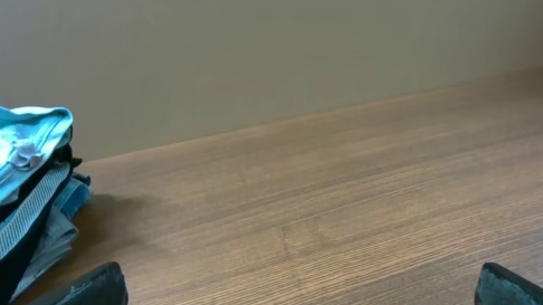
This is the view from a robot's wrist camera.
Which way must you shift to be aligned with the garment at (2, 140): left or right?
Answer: left
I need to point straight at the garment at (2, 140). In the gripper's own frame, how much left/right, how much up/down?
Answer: left 26.5cm and down 5.6cm
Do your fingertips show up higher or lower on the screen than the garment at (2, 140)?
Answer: lower
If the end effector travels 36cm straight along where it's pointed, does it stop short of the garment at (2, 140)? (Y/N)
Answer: N
